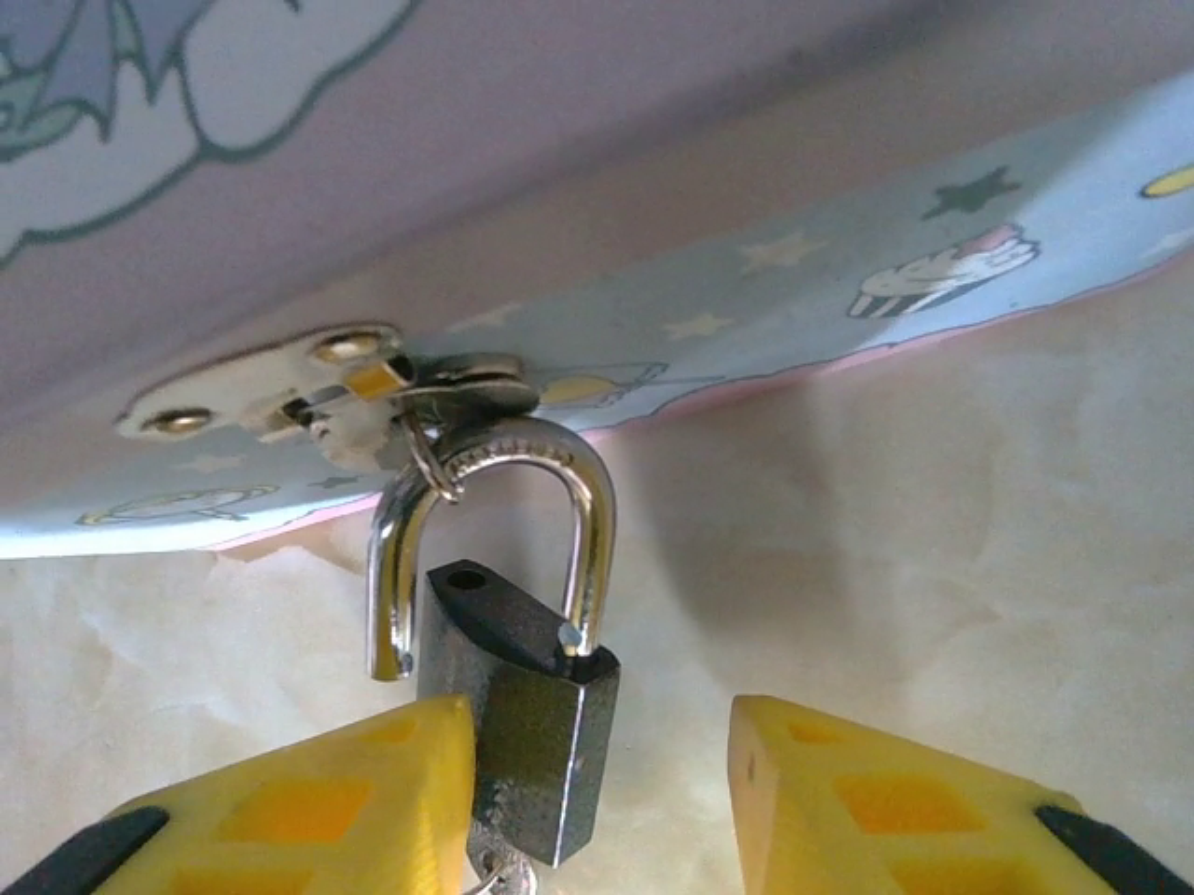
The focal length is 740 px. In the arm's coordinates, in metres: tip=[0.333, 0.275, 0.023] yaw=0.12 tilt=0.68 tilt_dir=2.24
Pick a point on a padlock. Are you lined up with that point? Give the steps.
Padlock: at (536, 731)
Spot straight below the gripper: (602, 732)
Gap right in the image: about -0.005 m
Gap up in the image: about 0.002 m
Image right, in the arm's axes = (cos(yaw), sin(yaw)) = (cos(0.12), sin(0.12)) = (0.993, 0.120)
Image up, in the arm's axes = (-sin(yaw), cos(yaw)) = (-0.120, 0.993)
Move = gap right * image right + gap up * image up = -0.005 * (0.993, 0.120) + 0.002 * (-0.120, 0.993) = (-0.005, 0.001) m
New position = tip + move = (0.333, 0.275) + (-0.005, 0.001) = (0.328, 0.276) m
Length of the move = sqrt((-0.005)^2 + 0.001^2) = 0.005 m
Lined up (within 0.02 m)? 0.005 < 0.02, so yes
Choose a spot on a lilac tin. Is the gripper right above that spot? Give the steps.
Lilac tin: at (879, 243)
Spot straight below the gripper: (602, 732)
Gap right in the image: about 0.037 m
Gap up in the image: about 0.047 m
Image right, in the arm's axes = (cos(yaw), sin(yaw)) = (cos(0.12), sin(0.12)) = (0.993, 0.120)
Image up, in the arm's axes = (-sin(yaw), cos(yaw)) = (-0.120, 0.993)
Move = gap right * image right + gap up * image up = 0.037 * (0.993, 0.120) + 0.047 * (-0.120, 0.993) = (0.031, 0.051) m
New position = tip + move = (0.333, 0.275) + (0.031, 0.051) = (0.364, 0.326) m
Length of the move = sqrt(0.031^2 + 0.051^2) = 0.060 m
Lined up (within 0.02 m)? 0.060 >= 0.02, so no
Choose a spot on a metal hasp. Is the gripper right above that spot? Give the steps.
Metal hasp: at (325, 396)
Spot straight below the gripper: (602, 732)
Gap right in the image: about -0.004 m
Gap up in the image: about 0.036 m
Image right, in the arm's axes = (cos(yaw), sin(yaw)) = (cos(0.12), sin(0.12)) = (0.993, 0.120)
Image up, in the arm's axes = (-sin(yaw), cos(yaw)) = (-0.120, 0.993)
Move = gap right * image right + gap up * image up = -0.004 * (0.993, 0.120) + 0.036 * (-0.120, 0.993) = (-0.008, 0.035) m
New position = tip + move = (0.333, 0.275) + (-0.008, 0.035) = (0.325, 0.310) m
Length of the move = sqrt((-0.008)^2 + 0.035^2) = 0.036 m
Lined up (within 0.02 m)? 0.036 >= 0.02, so no
